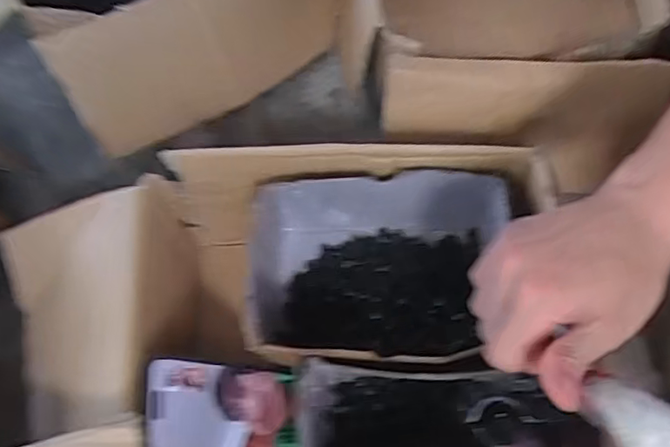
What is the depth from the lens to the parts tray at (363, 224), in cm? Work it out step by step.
Opposite edges: (253, 219), (510, 219)
Real size parallel to the image plane ≈ 22.4 cm
Size in pixels = 510 − 253 = 257 px
Focal length ≈ 580 px
Depth = focal length × real size ÷ size in pixels = 580 × 22.4 ÷ 257 = 50.6 cm
